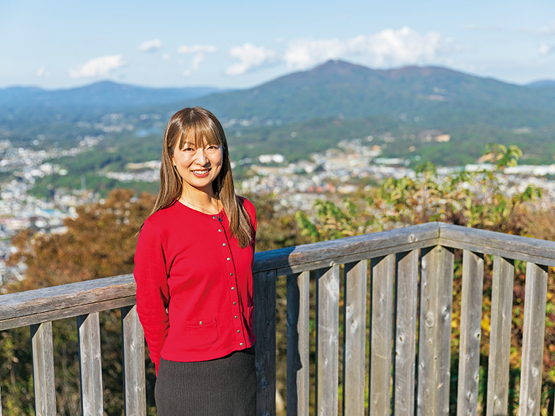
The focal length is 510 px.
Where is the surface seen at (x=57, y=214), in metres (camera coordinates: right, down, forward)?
(-9.17, 0.29, 21.11)

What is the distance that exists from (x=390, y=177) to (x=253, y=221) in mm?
2882

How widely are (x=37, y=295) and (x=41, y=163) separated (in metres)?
46.9

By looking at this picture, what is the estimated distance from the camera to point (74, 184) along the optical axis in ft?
112

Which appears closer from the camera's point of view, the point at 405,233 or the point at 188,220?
the point at 188,220

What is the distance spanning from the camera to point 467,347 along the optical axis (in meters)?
2.21

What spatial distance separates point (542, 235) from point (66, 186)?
34.2 m

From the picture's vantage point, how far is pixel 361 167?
1249 inches

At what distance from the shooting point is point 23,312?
135 cm

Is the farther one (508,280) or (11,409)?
(11,409)

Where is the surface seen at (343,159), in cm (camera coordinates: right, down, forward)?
(507, -373, 3891)

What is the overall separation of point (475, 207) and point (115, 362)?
182 inches

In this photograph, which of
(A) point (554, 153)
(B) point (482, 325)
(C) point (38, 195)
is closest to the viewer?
(B) point (482, 325)

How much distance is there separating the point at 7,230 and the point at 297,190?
12.1 meters

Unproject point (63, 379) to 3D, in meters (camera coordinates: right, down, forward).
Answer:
(-2.40, 1.93, 5.68)

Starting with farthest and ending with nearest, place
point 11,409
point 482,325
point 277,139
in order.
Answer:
point 277,139 > point 11,409 > point 482,325

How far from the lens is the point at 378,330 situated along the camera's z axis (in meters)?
2.13

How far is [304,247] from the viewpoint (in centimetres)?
195

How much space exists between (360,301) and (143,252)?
964mm

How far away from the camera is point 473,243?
214 centimetres

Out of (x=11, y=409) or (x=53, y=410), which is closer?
(x=53, y=410)

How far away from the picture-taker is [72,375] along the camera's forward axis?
19.3 feet

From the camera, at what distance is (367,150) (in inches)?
1715
